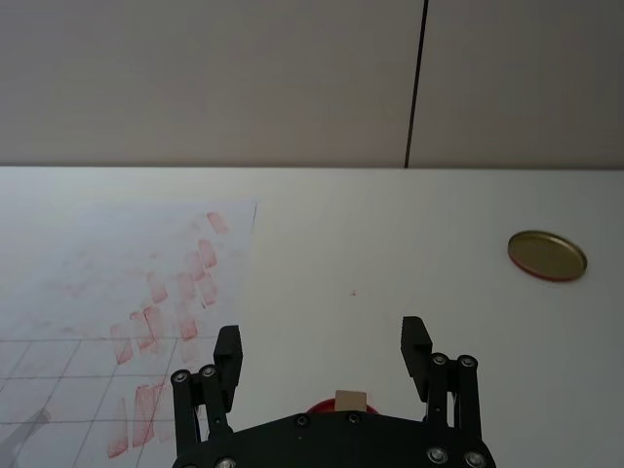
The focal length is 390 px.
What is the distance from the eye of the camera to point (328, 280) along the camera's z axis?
0.349 meters

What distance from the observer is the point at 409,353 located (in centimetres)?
15.9

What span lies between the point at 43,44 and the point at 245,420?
45.2 cm

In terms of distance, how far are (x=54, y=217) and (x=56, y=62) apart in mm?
178

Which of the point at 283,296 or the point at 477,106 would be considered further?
the point at 477,106

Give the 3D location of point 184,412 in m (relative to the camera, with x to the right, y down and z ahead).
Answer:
(-0.043, 0.062, 0.131)

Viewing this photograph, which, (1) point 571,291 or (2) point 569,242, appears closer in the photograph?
(1) point 571,291

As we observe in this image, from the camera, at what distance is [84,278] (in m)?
0.360

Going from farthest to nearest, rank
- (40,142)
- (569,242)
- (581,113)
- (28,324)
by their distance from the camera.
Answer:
1. (40,142)
2. (581,113)
3. (569,242)
4. (28,324)

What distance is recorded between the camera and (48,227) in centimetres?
41.9

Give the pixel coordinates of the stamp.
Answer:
[350,398]

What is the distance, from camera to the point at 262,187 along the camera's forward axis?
1.515 ft

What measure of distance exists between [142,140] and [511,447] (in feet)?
1.627

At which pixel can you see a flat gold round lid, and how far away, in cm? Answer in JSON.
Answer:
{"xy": [546, 253], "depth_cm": 35.9}

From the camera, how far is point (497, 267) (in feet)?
1.156

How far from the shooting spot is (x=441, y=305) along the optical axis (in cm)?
32.2

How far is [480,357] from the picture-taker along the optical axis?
0.931ft

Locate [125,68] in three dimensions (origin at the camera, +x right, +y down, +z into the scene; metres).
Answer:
(-0.210, -0.189, 0.433)

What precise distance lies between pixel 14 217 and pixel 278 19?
0.367 metres
